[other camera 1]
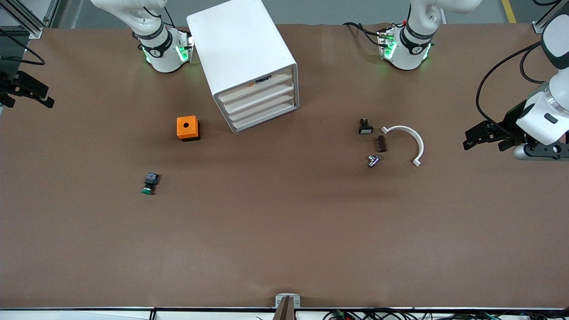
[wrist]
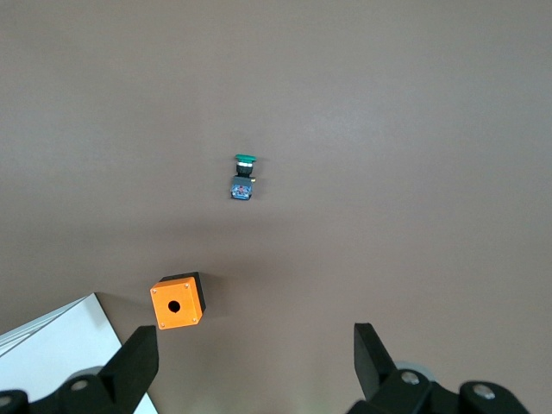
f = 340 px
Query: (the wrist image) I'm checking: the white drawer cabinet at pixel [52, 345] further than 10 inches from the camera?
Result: yes
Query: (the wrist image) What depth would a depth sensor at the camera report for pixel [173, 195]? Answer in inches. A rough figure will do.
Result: approx. 25 inches
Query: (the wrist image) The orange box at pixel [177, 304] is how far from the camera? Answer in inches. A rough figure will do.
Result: approx. 23 inches
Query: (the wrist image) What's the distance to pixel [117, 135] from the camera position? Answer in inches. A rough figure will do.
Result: approx. 24 inches
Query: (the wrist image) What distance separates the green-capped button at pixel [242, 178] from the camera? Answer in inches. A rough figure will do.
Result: approx. 23 inches
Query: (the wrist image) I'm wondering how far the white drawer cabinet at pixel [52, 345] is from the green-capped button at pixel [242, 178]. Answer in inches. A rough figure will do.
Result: approx. 16 inches
